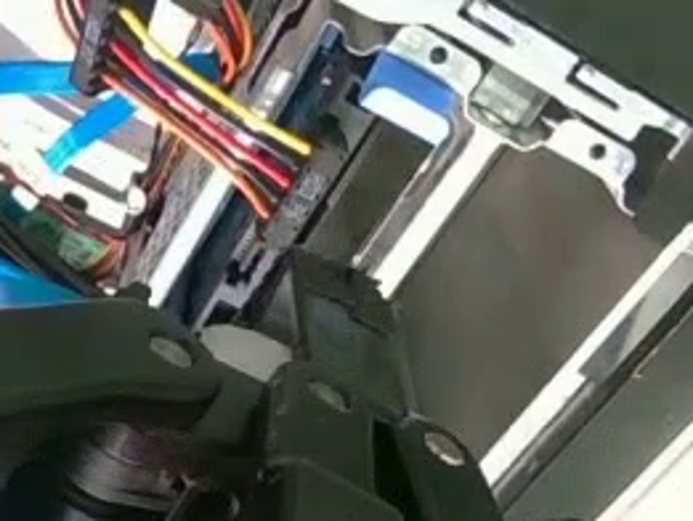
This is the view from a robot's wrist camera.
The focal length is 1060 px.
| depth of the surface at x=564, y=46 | 18.2 centimeters |
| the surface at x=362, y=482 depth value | 11.0 centimeters |
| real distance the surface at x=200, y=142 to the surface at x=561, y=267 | 11.3 centimeters |
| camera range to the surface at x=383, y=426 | 13.5 centimeters |
